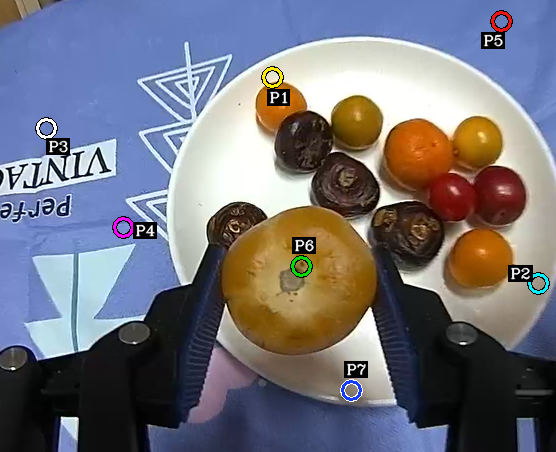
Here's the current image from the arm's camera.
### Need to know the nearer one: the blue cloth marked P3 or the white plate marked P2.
The white plate.

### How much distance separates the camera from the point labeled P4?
28.6 centimetres.

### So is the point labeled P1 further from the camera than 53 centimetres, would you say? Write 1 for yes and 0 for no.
0

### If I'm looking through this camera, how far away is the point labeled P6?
10.4 centimetres.

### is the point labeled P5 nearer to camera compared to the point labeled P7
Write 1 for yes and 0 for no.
0

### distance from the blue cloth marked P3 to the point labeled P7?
32.6 centimetres.

